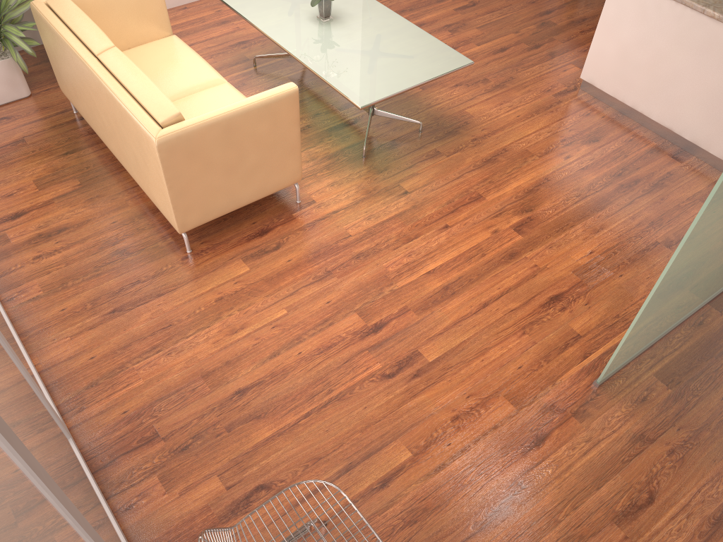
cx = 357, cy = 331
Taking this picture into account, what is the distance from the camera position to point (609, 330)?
11.3ft

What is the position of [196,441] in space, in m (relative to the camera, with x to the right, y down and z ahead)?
(-0.76, 0.52, 2.95)

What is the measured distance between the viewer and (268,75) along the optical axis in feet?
16.2

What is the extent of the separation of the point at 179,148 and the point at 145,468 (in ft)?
5.26

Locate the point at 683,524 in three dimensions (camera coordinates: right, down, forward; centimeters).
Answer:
(145, 86, 277)

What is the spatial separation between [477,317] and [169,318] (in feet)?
5.57

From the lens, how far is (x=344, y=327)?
11.1ft

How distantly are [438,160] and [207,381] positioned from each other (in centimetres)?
229

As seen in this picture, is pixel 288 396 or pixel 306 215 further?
pixel 306 215

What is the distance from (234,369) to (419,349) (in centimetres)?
98

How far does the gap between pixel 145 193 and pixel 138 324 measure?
1091mm

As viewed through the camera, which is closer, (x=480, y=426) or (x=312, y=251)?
(x=480, y=426)

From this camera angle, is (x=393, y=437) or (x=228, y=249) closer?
(x=393, y=437)

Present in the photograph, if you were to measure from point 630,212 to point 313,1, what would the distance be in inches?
101

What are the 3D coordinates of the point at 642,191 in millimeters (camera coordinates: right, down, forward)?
(1920, -942, 4193)

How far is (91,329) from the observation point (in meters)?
3.34

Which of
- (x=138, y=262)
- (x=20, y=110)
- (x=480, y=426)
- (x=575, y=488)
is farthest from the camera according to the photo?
(x=20, y=110)

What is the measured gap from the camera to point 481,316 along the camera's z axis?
3.48 m

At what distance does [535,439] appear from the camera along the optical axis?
3.01 metres

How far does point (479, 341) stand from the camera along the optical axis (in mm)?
3366

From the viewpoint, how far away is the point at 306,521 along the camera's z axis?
273 centimetres

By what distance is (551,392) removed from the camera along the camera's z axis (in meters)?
3.18

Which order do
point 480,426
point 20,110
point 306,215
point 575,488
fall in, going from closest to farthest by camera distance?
point 575,488 < point 480,426 < point 306,215 < point 20,110
